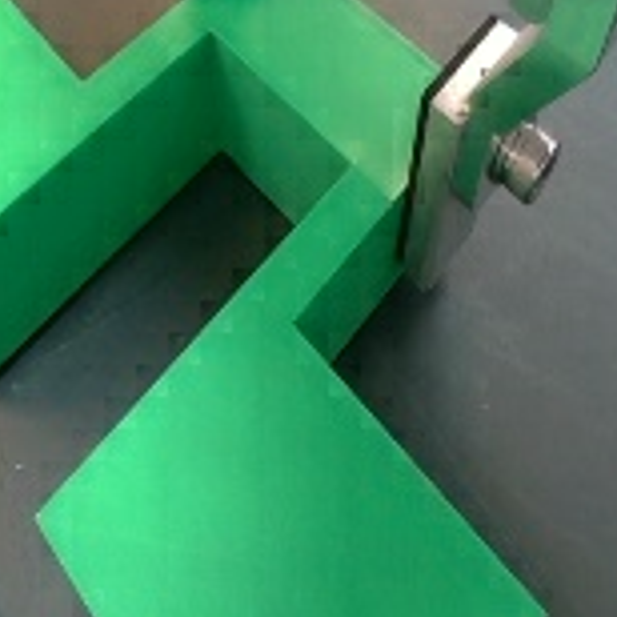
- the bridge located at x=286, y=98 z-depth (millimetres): 141
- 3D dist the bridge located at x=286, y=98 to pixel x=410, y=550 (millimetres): 79
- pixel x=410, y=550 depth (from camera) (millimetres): 103
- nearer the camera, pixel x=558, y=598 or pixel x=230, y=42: pixel x=558, y=598
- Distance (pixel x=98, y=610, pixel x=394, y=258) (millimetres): 85
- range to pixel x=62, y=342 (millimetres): 141
